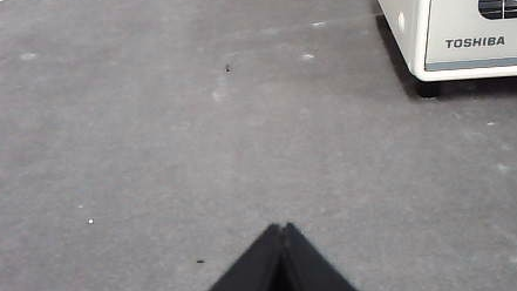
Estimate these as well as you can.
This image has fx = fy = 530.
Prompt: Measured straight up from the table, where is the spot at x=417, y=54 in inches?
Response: 1.8 in

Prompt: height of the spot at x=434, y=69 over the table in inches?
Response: 1.3 in

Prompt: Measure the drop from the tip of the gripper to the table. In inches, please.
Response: 4.5 in

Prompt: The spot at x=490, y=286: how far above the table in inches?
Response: 0.0 in

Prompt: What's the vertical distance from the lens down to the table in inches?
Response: 8.2 in

